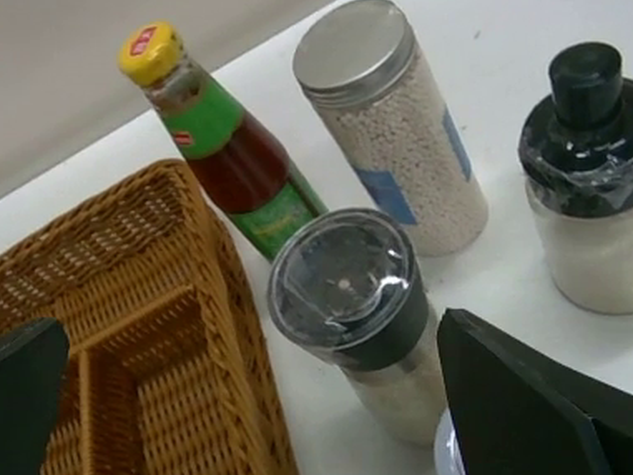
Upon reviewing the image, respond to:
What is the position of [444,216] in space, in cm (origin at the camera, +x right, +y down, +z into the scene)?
(7.0, -1.1, 36.9)

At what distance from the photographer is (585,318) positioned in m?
0.341

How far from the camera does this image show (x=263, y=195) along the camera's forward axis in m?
0.365

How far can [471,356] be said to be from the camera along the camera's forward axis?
127 millimetres

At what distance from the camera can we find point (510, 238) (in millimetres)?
385

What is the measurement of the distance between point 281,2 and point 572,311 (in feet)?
1.349

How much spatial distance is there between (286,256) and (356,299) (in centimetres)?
4.1

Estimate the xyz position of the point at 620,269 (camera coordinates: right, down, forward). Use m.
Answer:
(0.136, 0.015, 0.301)

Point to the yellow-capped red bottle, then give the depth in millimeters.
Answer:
(228, 145), 340 millimeters

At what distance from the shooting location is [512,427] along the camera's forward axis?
10.5cm

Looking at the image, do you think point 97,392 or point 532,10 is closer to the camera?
point 97,392

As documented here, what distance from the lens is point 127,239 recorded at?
49.8 cm

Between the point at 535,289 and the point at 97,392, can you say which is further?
the point at 97,392

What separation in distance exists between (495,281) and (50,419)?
28.7cm

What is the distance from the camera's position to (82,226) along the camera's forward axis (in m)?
0.481

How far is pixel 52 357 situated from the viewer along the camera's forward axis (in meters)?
0.135

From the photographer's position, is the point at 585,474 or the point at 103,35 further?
the point at 103,35

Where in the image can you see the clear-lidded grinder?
[361, 313]

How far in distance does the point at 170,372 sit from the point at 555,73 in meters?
0.299
